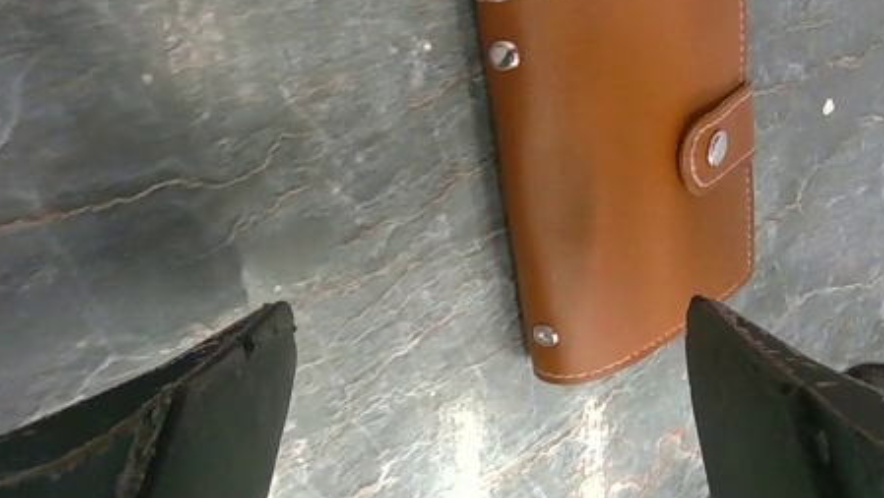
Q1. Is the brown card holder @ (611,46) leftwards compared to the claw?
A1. No.

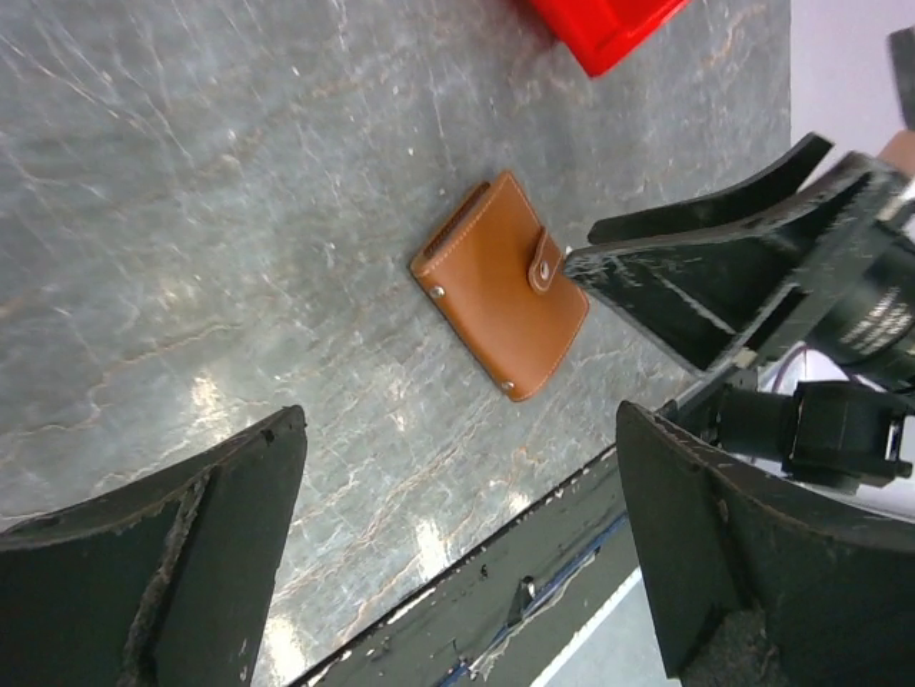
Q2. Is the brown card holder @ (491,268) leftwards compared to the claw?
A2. No.

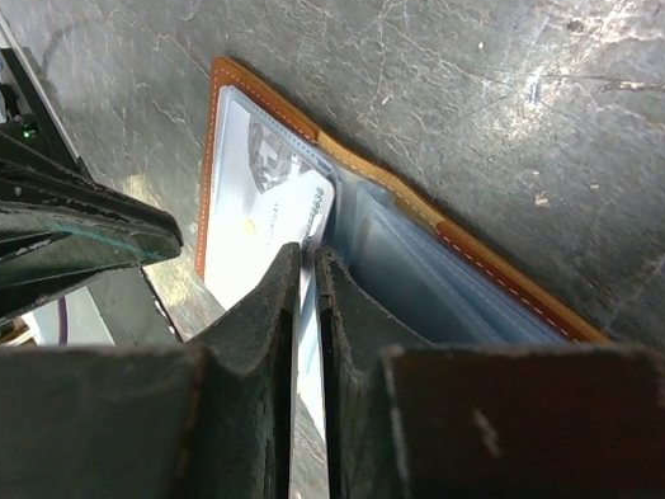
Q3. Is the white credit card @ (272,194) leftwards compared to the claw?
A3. Yes.

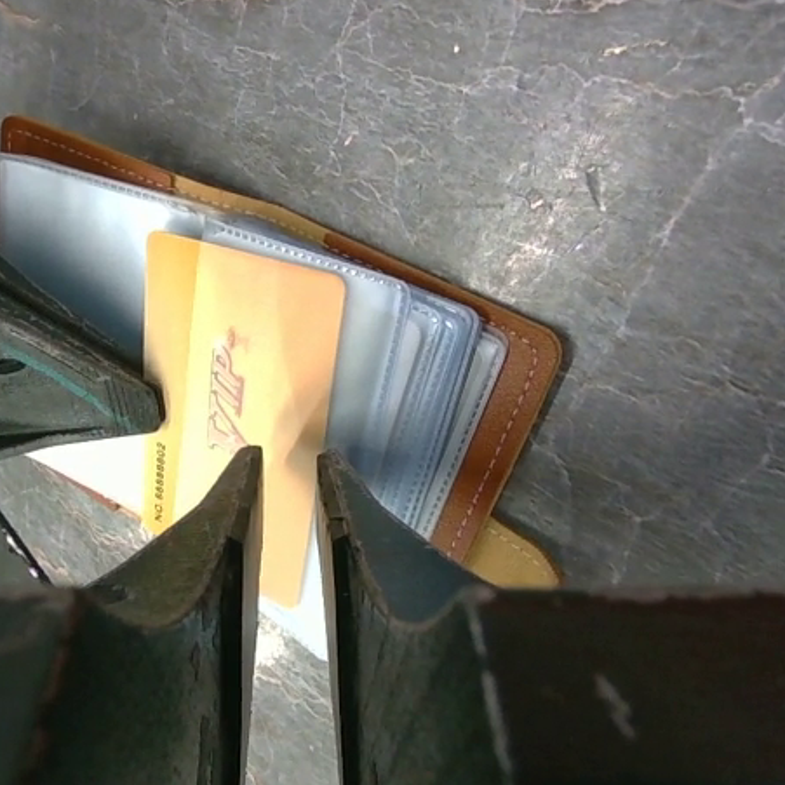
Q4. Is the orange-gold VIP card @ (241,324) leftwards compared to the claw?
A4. Yes.

